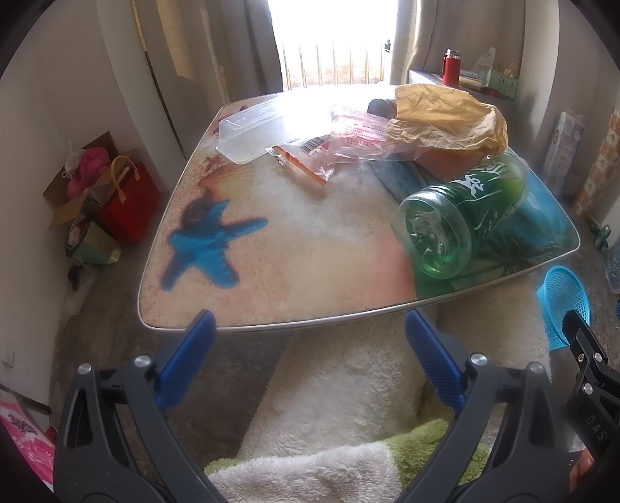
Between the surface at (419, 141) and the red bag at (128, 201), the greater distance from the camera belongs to the red bag at (128, 201).
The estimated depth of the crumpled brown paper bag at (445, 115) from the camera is 22.6 cm.
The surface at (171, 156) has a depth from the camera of 113.7 cm.
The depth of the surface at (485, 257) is 18.8 cm.
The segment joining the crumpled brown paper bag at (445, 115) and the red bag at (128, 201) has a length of 121.8 cm.
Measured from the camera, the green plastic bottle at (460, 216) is 13.5 cm away.
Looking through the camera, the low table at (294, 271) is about 20.4 cm away.
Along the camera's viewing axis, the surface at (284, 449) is 14.1 cm out.
